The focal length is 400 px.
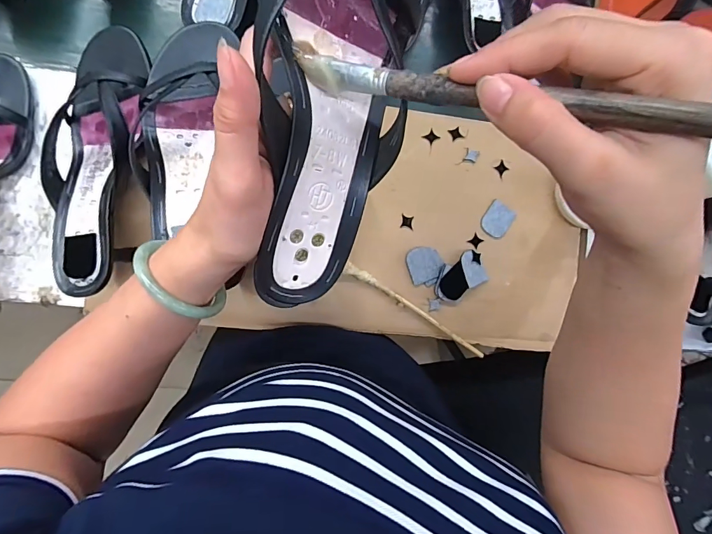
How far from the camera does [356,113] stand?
0.238m

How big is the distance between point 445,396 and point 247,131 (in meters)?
0.573

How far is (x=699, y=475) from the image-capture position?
60.0cm

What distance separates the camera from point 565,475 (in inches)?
11.66

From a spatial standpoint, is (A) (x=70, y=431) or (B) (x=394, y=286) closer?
(A) (x=70, y=431)

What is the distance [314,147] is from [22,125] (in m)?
0.344

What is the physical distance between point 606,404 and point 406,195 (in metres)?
0.267

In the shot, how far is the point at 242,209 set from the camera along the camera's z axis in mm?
196

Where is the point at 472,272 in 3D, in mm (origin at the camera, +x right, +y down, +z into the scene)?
(127, 5, 435)

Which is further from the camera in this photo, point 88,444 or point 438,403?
point 438,403

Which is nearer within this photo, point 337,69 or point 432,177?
point 337,69

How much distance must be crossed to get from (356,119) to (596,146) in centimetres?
13.5

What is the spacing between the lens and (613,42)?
0.452 ft

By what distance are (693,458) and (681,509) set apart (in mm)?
81

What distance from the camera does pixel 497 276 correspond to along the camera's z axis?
1.481 feet

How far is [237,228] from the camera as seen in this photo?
202mm

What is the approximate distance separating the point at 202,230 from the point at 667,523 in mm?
353

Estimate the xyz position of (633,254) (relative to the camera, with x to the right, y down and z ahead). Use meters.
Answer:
(0.129, -0.006, 0.182)

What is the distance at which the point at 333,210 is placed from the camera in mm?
241

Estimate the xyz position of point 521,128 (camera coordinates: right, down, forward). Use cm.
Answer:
(6.2, -5.2, 14.8)

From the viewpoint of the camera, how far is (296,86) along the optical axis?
0.691ft

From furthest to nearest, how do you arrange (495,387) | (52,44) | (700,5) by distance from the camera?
1. (495,387)
2. (52,44)
3. (700,5)

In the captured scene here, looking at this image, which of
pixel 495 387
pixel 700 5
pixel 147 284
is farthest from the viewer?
pixel 495 387
